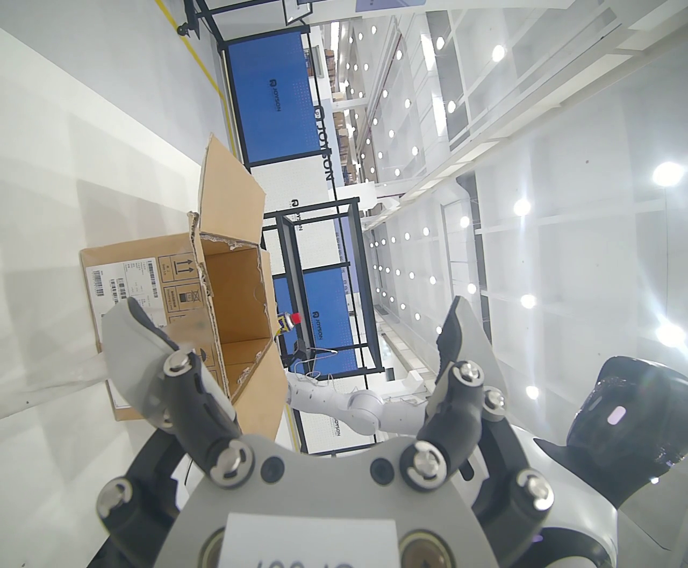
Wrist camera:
I'd like to know the distance between the surface at column 99, row 193 and the surface at column 557, row 156. Report lengths in m. Tell me briefly.
Somewhere around 5.37 metres.
If I'm looking through this camera, how far away is the surface at column 227, row 228 in m? Tell me briefly.
The depth is 0.40 metres.
Could you check which is nearer to the camera, the surface at column 513, row 193 or the surface at column 346, row 273? Tell me briefly.
The nearer one is the surface at column 346, row 273.
depth from camera for the surface at column 505, row 286
Report lengths in m. Tell me briefly.
Approximately 4.56 metres.
Has the surface at column 367, row 13 got more than 4.6 metres of space between it and the camera? True or false?
false
